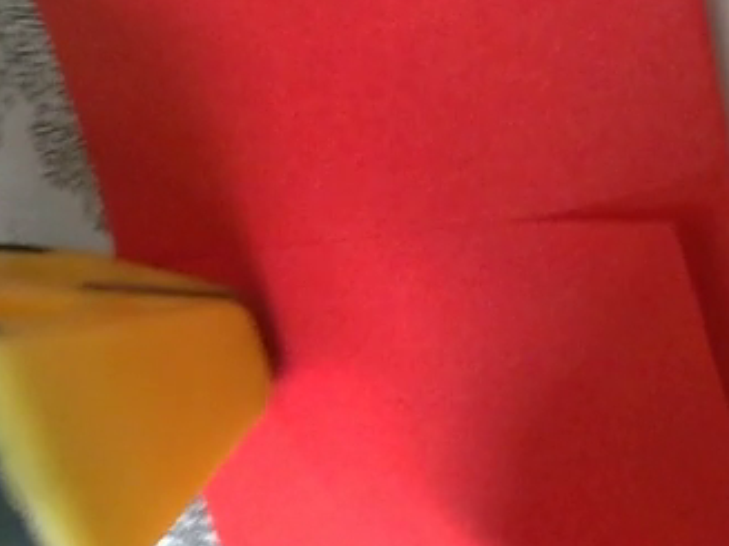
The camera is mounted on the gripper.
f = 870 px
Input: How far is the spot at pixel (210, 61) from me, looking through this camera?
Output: 109 mm.
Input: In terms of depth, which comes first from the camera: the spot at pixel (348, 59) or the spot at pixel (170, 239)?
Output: The spot at pixel (348, 59).
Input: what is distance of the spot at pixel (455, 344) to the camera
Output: 98 mm.
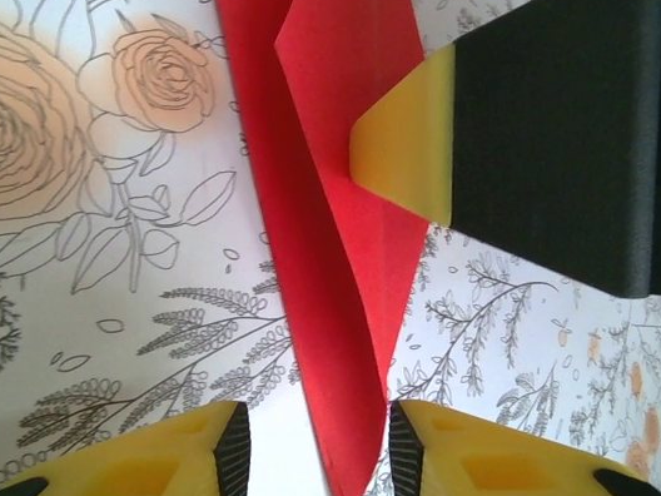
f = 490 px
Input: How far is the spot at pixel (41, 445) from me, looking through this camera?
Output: 92 mm.
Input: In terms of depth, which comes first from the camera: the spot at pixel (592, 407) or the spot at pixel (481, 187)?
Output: The spot at pixel (481, 187).
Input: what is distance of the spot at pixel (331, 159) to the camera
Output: 131 mm.
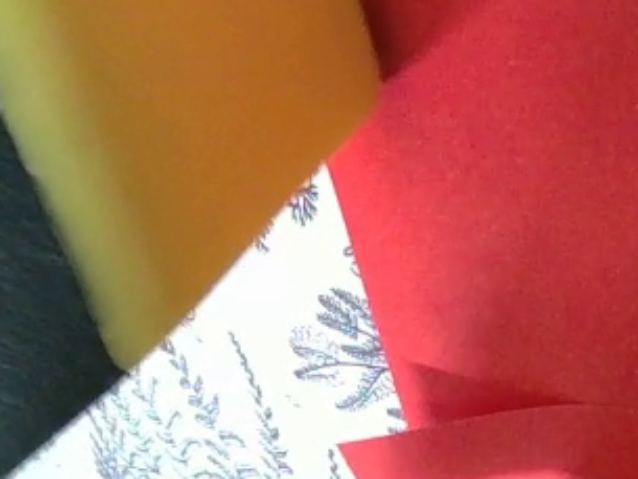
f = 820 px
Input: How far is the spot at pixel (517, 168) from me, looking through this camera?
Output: 77 mm.
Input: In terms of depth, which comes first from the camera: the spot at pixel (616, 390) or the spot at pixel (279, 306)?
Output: The spot at pixel (616, 390).
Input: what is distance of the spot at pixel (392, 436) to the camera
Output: 110 mm.
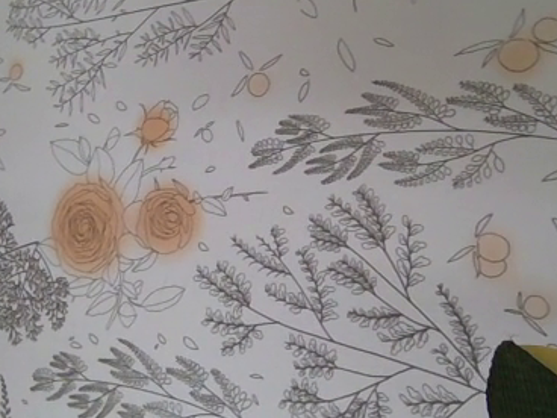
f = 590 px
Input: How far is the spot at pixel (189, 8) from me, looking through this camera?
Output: 235 mm.
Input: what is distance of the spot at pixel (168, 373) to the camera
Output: 234 mm.
